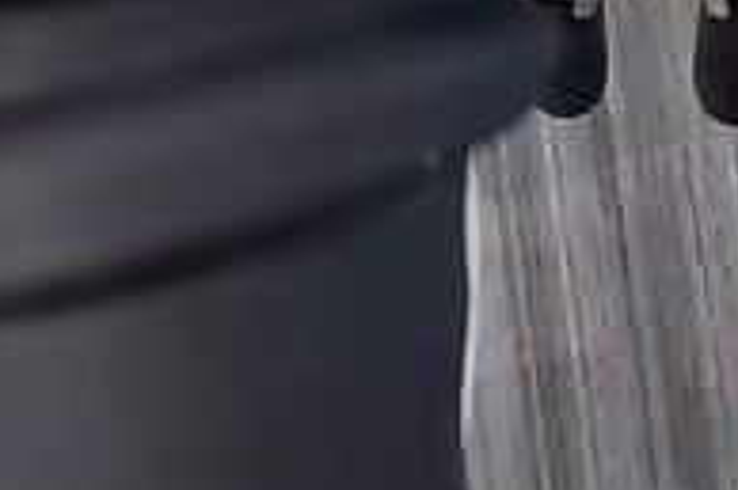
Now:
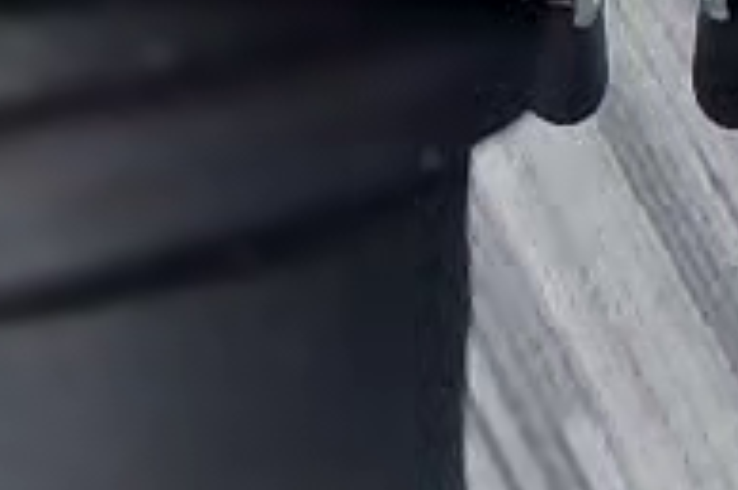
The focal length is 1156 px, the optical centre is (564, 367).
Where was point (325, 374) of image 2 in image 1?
on the gripper
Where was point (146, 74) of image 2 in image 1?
on the gripper
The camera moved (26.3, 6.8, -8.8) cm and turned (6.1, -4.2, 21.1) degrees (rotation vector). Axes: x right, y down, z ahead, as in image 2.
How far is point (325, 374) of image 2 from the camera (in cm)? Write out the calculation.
Match in image 1: it moves with the camera, so can't triangulate
Depth: about 6.4 cm
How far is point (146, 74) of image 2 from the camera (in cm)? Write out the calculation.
Match in image 1: it moves with the camera, so can't triangulate
Depth: about 5.4 cm
